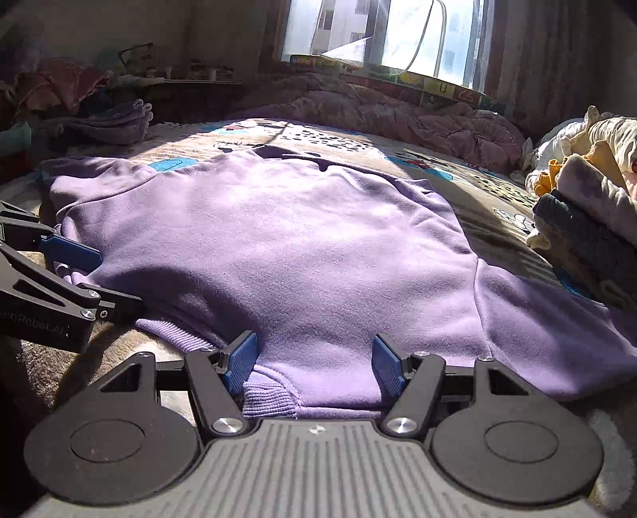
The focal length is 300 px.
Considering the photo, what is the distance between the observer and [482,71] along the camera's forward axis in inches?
49.59

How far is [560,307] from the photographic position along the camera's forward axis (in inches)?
7.73

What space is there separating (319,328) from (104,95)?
59.08 inches

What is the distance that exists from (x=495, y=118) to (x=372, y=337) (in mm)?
1590

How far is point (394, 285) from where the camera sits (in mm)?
193

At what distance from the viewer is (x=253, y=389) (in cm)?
11.5

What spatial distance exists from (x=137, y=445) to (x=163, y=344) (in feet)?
0.346

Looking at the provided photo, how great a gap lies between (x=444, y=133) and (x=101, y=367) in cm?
155.3

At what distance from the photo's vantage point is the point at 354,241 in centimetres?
23.8

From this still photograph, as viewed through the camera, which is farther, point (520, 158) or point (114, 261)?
point (520, 158)

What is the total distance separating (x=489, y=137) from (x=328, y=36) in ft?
3.763

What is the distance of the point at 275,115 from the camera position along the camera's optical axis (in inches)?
53.12

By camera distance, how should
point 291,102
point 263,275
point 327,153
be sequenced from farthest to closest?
point 291,102 → point 327,153 → point 263,275

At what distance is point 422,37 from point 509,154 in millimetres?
804

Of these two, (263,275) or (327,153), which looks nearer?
(263,275)

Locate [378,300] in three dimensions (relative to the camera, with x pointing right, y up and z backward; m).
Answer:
(0.038, -0.019, -0.179)

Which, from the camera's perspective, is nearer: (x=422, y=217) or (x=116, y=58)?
(x=422, y=217)

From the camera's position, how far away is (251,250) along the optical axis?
0.199 metres

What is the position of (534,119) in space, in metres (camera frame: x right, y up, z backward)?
(1.276, 0.870, -1.215)

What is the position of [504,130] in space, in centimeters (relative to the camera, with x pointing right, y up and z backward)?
(92.7, 68.0, -113.1)

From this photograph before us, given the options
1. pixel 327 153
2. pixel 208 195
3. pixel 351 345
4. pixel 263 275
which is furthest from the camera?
pixel 327 153

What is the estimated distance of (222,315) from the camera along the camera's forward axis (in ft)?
0.493

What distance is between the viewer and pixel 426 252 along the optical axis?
0.791 ft
